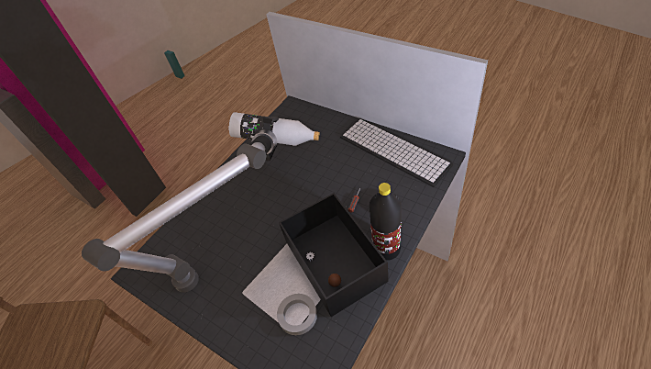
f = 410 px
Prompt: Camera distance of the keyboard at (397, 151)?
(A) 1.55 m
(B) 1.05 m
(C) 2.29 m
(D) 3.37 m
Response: (A)

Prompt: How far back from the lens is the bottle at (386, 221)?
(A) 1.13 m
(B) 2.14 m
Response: (A)

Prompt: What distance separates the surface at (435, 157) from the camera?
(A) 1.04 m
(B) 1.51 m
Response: (B)

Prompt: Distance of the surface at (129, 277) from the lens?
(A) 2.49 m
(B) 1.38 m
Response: (B)

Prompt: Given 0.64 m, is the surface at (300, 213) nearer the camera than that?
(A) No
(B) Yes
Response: (A)

